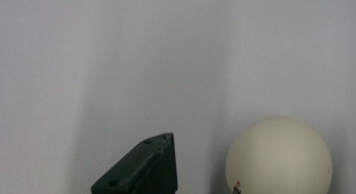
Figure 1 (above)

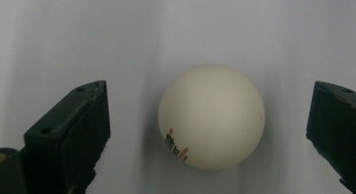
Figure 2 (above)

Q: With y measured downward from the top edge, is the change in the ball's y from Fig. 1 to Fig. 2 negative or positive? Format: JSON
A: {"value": "negative"}
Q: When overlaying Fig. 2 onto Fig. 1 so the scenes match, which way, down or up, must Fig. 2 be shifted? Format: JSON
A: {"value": "down"}
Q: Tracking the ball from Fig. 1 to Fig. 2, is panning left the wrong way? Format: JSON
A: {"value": "no"}
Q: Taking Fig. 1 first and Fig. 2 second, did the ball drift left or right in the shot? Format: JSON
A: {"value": "left"}
